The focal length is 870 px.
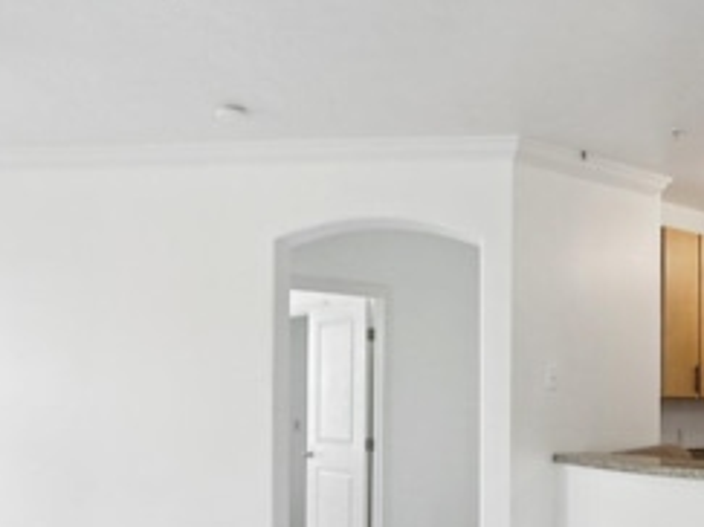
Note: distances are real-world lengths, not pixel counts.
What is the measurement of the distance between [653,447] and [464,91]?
7.41ft

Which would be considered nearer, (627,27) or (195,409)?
(627,27)

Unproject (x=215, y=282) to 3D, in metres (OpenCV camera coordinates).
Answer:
(-0.67, 0.12, 4.67)

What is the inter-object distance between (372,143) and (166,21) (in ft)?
4.82

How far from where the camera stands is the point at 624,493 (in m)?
3.93

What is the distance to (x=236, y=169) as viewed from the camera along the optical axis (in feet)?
15.4

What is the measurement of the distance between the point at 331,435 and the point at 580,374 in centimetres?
226

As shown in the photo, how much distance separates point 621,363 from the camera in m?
4.59

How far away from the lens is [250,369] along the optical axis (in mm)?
4550

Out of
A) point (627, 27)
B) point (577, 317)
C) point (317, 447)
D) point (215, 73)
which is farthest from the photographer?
point (317, 447)

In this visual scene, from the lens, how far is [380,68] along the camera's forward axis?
3.52 metres

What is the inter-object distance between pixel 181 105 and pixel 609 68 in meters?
1.88

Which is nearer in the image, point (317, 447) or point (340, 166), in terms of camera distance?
point (340, 166)

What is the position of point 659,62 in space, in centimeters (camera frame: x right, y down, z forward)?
(117, -76, 326)

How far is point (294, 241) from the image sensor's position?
4.70m

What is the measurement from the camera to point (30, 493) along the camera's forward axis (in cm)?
473

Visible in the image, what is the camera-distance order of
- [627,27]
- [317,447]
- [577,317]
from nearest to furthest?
[627,27] → [577,317] → [317,447]

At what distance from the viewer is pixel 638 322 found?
185 inches

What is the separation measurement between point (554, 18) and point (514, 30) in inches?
6.5

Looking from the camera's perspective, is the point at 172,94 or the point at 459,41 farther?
the point at 172,94

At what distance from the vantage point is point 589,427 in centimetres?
444

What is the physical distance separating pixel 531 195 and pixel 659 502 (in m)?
1.65

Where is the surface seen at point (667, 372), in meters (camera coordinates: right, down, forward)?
(1.90, 0.65, 4.95)
